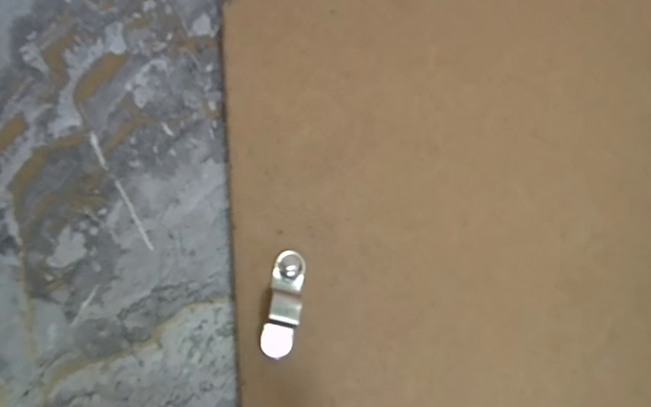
[request] The metal clip at pixel (x=286, y=300) and point (x=556, y=345): which one is nearer to the camera?
[reply] metal clip at pixel (x=286, y=300)
[request] hey which is further back, point (x=332, y=384) or point (x=453, y=149)
[reply] point (x=453, y=149)
[request] Answer this for the image: point (x=31, y=334) closer to the camera than point (x=501, y=373)?
[reply] yes
